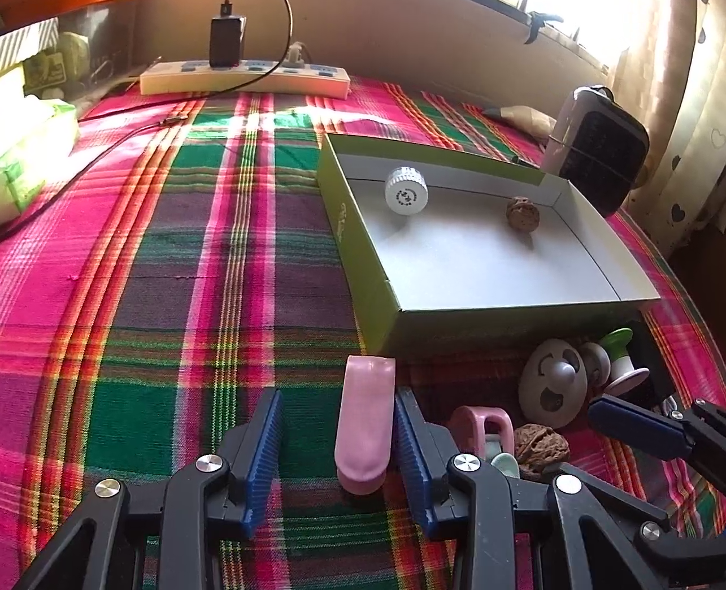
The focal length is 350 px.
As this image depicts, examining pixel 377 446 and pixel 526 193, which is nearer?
pixel 377 446

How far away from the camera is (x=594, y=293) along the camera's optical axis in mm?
231

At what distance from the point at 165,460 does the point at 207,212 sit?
0.462 ft

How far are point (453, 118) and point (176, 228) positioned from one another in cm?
40.3

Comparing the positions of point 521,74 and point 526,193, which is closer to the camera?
point 526,193

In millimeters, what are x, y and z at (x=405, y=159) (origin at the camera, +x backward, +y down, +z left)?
(-233, -96, -31)

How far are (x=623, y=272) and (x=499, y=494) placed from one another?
26.2 centimetres

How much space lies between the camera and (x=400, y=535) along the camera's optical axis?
0.102 m

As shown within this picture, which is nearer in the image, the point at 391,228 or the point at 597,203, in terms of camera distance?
the point at 391,228

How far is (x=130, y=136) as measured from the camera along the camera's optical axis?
226mm

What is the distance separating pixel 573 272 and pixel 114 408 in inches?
11.90

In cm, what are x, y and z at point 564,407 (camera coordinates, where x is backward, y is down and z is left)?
(-13.8, 5.1, -9.6)

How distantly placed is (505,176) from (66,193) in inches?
13.30

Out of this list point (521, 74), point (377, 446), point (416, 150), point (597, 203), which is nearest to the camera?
point (377, 446)

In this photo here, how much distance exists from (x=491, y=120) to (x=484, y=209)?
344mm

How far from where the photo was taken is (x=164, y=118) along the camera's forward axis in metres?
0.254

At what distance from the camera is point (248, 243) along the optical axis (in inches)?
6.82

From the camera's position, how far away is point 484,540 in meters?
0.053

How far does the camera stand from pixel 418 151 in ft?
0.757

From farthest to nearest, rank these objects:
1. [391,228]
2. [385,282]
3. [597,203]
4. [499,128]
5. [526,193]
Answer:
[499,128], [597,203], [526,193], [391,228], [385,282]

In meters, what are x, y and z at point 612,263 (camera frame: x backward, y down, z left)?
(-0.246, -0.030, -0.217)

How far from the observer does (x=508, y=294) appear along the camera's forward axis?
7.83 inches

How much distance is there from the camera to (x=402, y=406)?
0.106 metres
